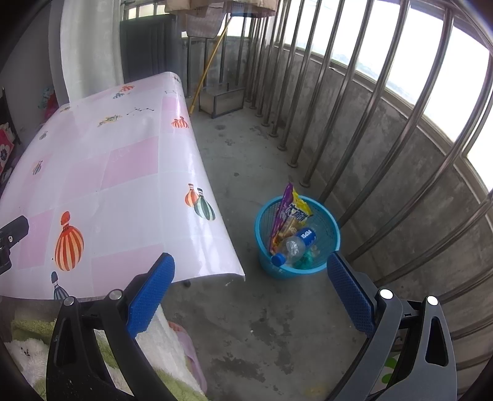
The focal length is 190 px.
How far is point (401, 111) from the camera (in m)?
0.458
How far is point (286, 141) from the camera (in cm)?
107.4
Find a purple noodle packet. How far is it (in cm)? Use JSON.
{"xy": [286, 199], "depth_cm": 50.6}
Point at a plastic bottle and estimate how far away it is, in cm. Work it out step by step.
Location: (291, 248)
Opposite edges: (283, 239), (303, 255)
Apparent size = √((303 − 283)² + (255 − 239)²) = 26 px
Real size ≈ 6.3 cm
Depth = focal length × real size / apparent size = 190 × 6.3 / 26 = 46.0 cm
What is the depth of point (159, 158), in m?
0.189
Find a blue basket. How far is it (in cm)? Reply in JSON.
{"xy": [322, 221], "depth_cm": 57.4}
